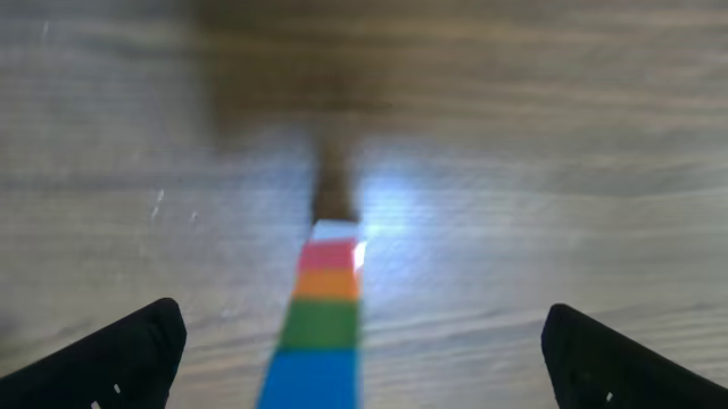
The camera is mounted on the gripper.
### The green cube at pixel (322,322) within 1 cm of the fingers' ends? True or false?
false

